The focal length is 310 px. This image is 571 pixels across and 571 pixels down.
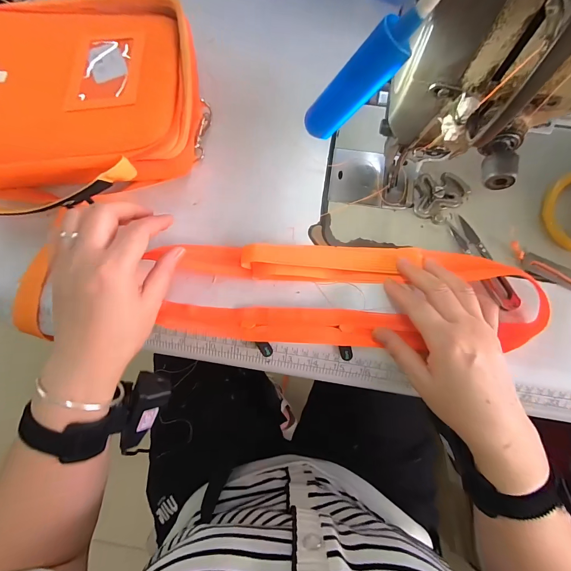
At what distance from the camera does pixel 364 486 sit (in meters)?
0.39

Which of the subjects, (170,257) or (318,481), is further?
(318,481)

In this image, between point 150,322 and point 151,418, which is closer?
point 150,322

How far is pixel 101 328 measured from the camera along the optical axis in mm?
221

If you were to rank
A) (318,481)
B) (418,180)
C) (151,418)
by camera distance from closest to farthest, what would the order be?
1. (151,418)
2. (418,180)
3. (318,481)

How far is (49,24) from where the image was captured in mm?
314

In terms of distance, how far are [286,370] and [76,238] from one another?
0.682ft

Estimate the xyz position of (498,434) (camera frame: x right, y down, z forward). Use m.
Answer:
(0.154, 0.108, 0.226)

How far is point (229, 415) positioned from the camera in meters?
0.49

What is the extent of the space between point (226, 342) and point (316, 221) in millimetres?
152

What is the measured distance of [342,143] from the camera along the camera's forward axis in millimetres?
348

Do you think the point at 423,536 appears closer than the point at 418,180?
No

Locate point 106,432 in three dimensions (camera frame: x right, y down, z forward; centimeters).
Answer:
(-14.7, 12.1, 25.7)

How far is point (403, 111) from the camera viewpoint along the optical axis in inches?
7.98

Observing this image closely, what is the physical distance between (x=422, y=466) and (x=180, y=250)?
432 mm

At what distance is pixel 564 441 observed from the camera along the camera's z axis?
770mm

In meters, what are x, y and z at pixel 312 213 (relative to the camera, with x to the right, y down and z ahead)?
(0.028, -0.074, 0.322)

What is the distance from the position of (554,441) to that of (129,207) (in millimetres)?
1056

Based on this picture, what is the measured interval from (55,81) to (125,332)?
25.1cm

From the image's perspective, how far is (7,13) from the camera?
1.035 ft

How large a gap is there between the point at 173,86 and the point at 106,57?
0.07 meters

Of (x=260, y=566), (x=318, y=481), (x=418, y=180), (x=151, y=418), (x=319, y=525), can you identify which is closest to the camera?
(x=260, y=566)

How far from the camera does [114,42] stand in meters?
0.31
